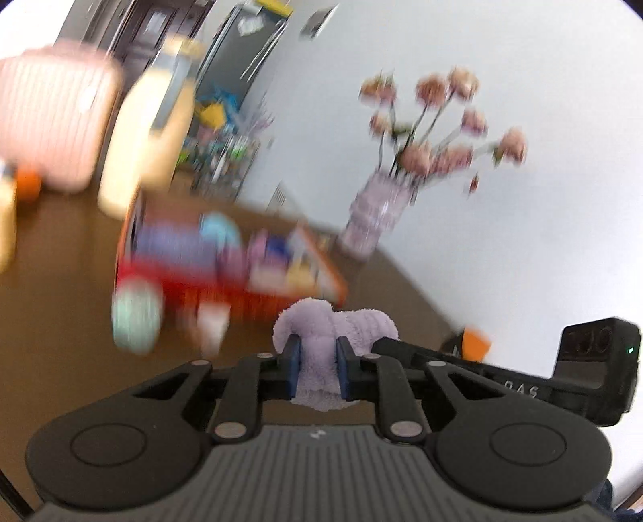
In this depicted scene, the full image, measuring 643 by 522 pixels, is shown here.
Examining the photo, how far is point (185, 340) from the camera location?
0.319m

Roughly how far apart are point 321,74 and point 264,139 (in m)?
0.663

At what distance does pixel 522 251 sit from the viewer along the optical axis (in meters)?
0.646

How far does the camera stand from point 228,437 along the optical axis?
0.178 feet

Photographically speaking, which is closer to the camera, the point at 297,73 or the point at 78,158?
the point at 78,158

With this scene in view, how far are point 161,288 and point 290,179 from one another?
1.429 m

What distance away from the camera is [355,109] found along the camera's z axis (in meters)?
1.281

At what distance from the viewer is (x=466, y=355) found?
630 mm

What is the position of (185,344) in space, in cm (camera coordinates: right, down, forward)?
(-15.5, 8.8, 31.4)

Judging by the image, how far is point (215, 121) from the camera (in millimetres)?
2273

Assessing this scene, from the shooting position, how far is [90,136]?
362 millimetres

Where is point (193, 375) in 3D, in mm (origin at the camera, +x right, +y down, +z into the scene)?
(-38, 32, 81)

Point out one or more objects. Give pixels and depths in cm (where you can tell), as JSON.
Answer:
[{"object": "red basket", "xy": [225, 297], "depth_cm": 35.7}, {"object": "brown tabletop", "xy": [60, 281]}, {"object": "mint roll", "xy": [134, 313], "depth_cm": 25.1}, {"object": "lilac towel", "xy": [335, 325]}]

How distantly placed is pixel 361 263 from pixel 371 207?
0.500 feet

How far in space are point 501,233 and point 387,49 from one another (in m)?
1.066

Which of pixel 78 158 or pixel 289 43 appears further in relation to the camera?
pixel 289 43

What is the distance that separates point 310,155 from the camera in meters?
1.527
